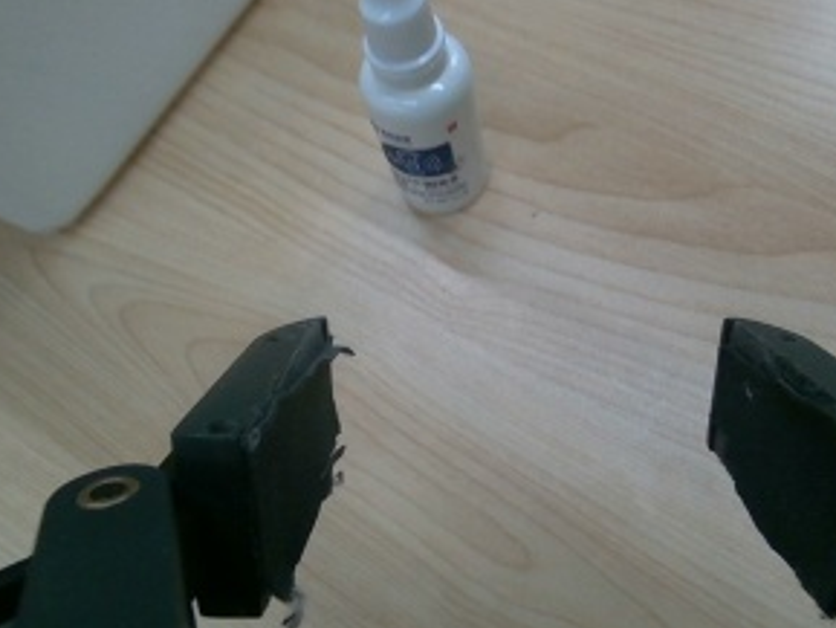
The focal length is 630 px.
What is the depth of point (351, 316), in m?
0.197
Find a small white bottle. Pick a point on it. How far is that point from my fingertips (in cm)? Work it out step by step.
Where the fingertips would meet: at (523, 363), depth ≈ 11.2 cm
Small white bottle: at (418, 76), depth ≈ 15.4 cm
Ahead = object depth − fingertip depth = 15.4 − 11.2 = 4.2 cm
Right of the fingertips ≈ -2.2 cm
Down from the fingertips ≈ -6.8 cm
Distance = √(ahead² + right² + down²) = √(4.2² + (-2.2)² + (-6.8)²) = 8.3 cm
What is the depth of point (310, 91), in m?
0.229
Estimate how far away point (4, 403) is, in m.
0.202
